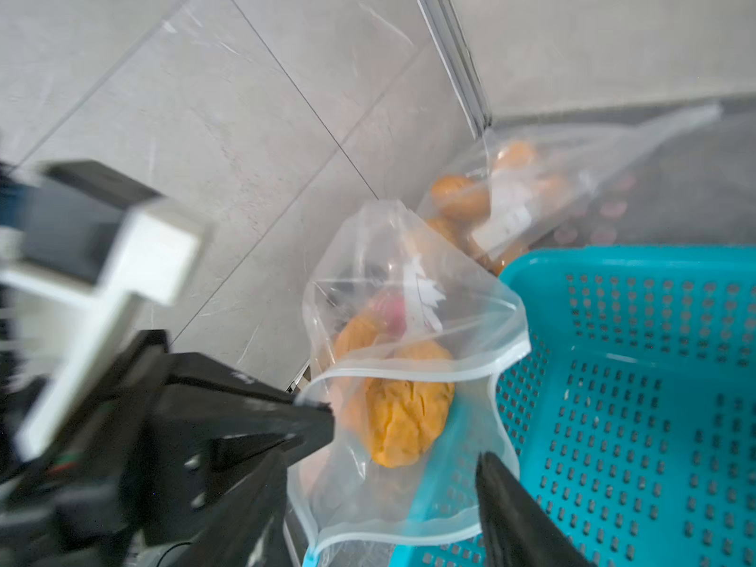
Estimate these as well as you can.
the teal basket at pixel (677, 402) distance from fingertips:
28.4 centimetres
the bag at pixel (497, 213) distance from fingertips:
34.2 centimetres
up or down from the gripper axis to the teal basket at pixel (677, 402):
down
